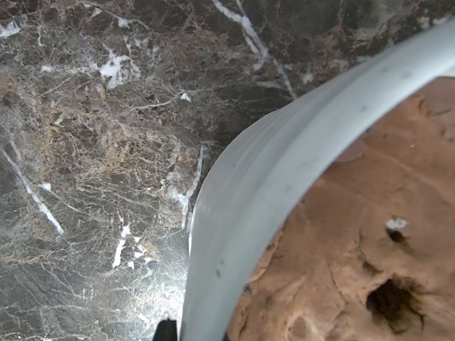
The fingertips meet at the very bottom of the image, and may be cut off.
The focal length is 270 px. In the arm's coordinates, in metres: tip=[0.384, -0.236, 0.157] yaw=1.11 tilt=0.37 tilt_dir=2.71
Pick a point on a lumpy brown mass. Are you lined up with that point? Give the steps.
Lumpy brown mass: at (424, 339)
Where the gripper would land: (192, 332)
Gap right in the picture: about 0.086 m
Gap up in the picture: about -0.004 m
Picture right, in the arm's axes = (cos(yaw), sin(yaw)) = (cos(1.11), sin(1.11)) = (0.445, 0.896)
Picture up, in the arm's axes = (-sin(yaw), cos(yaw)) = (-0.896, 0.445)
Move = gap right * picture right + gap up * picture up = 0.086 * (0.445, 0.896) + (-0.004) * (-0.896, 0.445) = (0.042, 0.075) m
Target = tip + move = (0.384, -0.236) + (0.042, 0.075) = (0.426, -0.161) m
Length of the move = sqrt(0.042^2 + 0.075^2) = 0.086 m
Lined up (within 0.02 m)? 0.086 >= 0.02, so no
